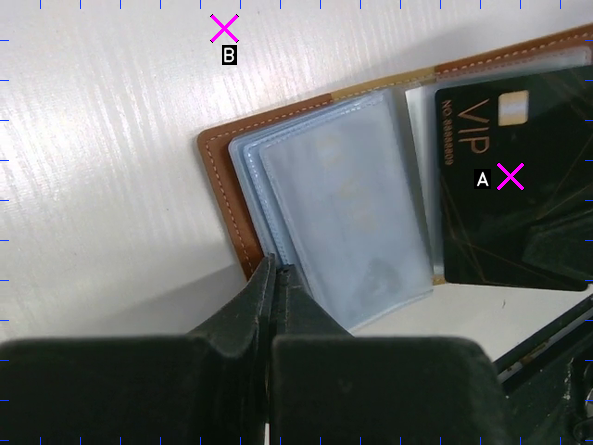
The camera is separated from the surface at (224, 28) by 137 mm.
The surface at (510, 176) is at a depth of 135 mm.
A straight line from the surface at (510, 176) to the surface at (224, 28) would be 122 mm long.
